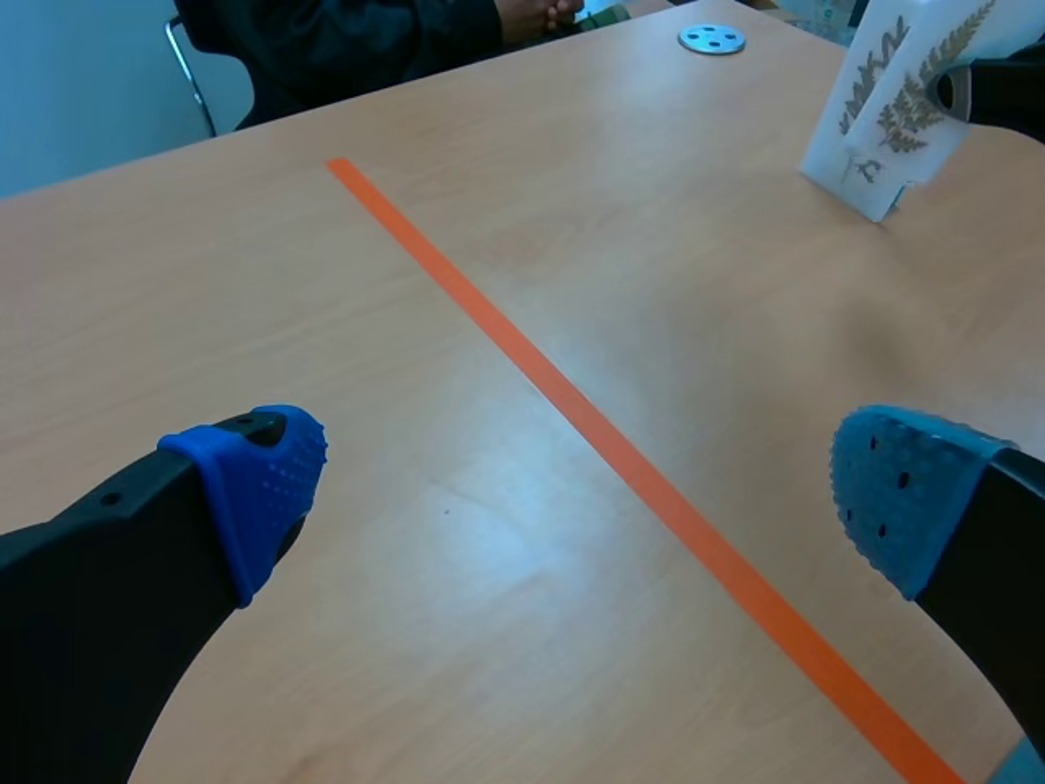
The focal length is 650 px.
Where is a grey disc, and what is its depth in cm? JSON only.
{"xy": [709, 40], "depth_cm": 68.6}
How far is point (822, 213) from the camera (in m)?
0.504
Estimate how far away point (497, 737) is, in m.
0.270
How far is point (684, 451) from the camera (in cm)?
36.1
